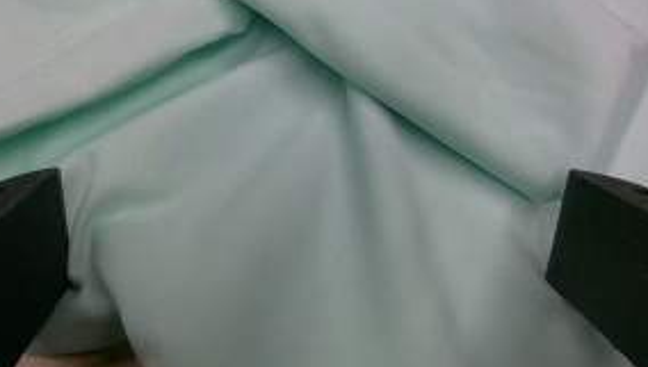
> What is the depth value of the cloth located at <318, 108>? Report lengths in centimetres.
9.8 cm
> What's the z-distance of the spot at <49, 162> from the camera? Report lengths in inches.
3.4 in
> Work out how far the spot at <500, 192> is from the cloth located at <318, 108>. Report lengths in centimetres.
3.8 cm
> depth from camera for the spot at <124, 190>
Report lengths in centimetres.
8.4 cm
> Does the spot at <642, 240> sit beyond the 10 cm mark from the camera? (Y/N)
N
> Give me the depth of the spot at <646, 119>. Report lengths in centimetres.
10.9 cm
